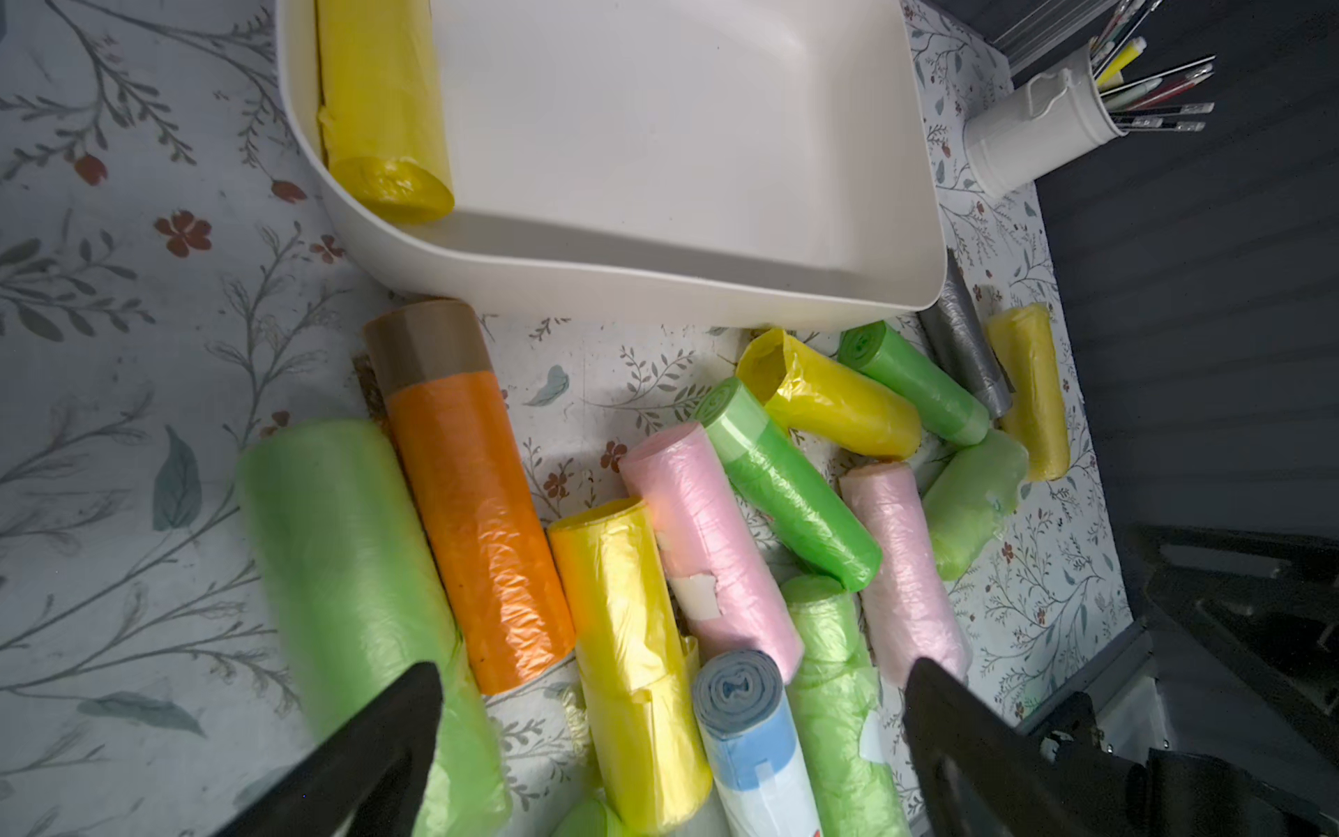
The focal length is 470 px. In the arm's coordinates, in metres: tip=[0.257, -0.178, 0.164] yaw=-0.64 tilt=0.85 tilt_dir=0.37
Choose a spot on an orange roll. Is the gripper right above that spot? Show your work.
Orange roll: at (479, 521)
Where the gripper would land: (527, 608)
Gap right in the image ≈ -0.021 m
Gap up in the image ≈ 0.032 m
Image right, in the arm's axes = (cos(yaw), sin(yaw)) = (cos(-0.64), sin(-0.64)) = (0.802, -0.597)
Image up, in the arm's axes = (-sin(yaw), cos(yaw)) = (0.597, 0.802)
Move = gap right × image right + gap up × image up = -0.021 × (0.802, -0.597) + 0.032 × (0.597, 0.802) = (0.002, 0.038) m
Goal = tip + move = (0.257, -0.178) + (0.002, 0.038) = (0.259, -0.140) m
Distance to move = √(0.002² + 0.038²) = 0.038 m
Lined up (within 0.02 m)? 0.038 ≥ 0.02, so no
